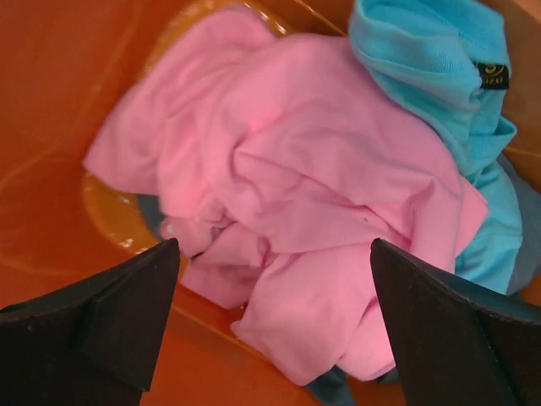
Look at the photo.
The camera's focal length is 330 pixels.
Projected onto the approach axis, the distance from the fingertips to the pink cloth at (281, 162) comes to 0.073 m.
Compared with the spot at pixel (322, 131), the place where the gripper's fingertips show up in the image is lower.
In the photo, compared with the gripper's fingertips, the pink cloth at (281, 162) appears higher.
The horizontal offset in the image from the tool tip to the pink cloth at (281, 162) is 0.004 m to the right.
